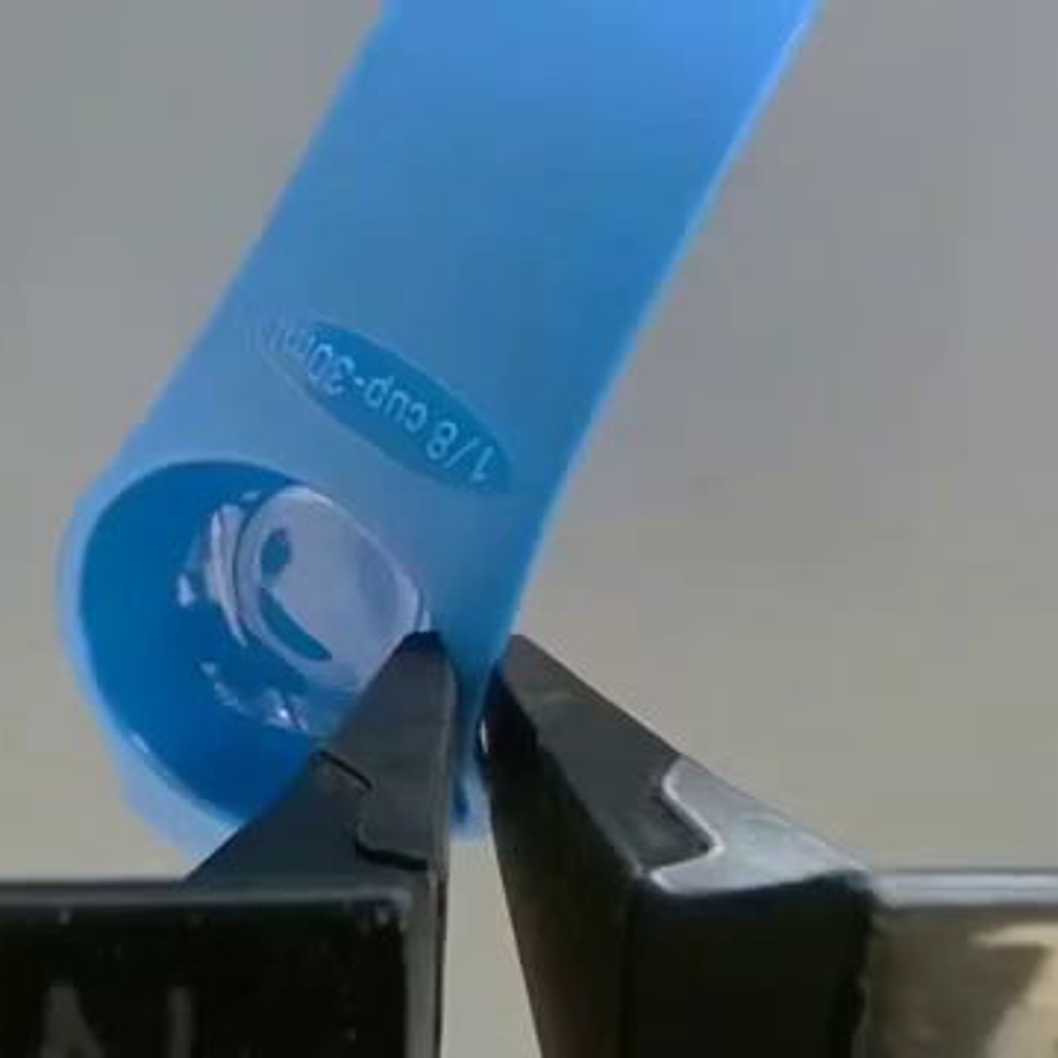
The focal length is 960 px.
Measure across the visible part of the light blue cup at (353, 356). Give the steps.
True size ≈ 3.6 cm
Endpoints: (227, 297), (573, 461)
Size in the image = √((573 - 227)² + (461 - 297)²) = 383 px
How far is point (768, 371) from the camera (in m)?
0.174
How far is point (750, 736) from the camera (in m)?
0.188
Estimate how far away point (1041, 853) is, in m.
0.180
